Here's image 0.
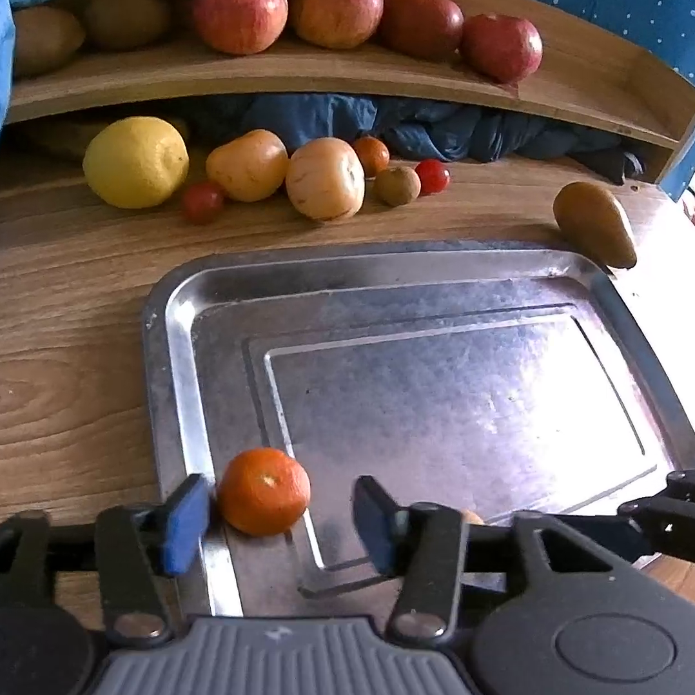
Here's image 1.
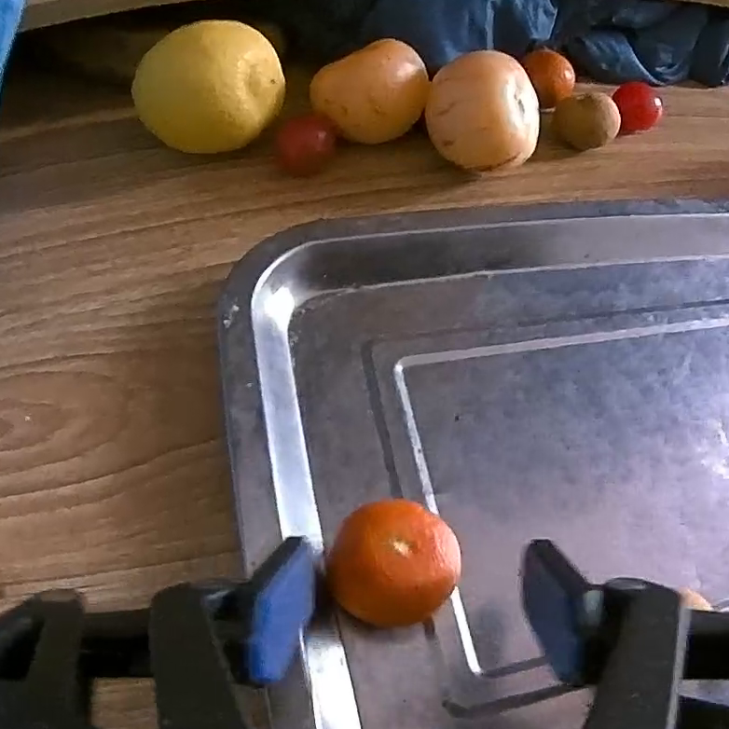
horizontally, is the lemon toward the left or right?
Left.
